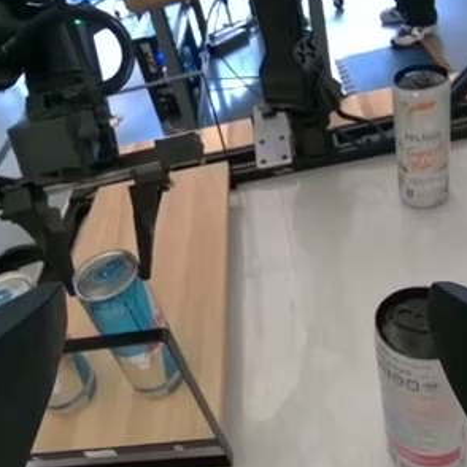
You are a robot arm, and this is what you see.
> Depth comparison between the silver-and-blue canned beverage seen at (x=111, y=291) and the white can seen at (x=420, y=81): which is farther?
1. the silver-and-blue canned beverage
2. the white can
2. the white can
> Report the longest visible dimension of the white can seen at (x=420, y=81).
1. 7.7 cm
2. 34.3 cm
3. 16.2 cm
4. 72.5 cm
3. 16.2 cm
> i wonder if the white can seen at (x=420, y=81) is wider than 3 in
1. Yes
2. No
2. No
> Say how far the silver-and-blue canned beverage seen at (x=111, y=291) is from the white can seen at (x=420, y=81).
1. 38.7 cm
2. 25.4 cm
1. 38.7 cm
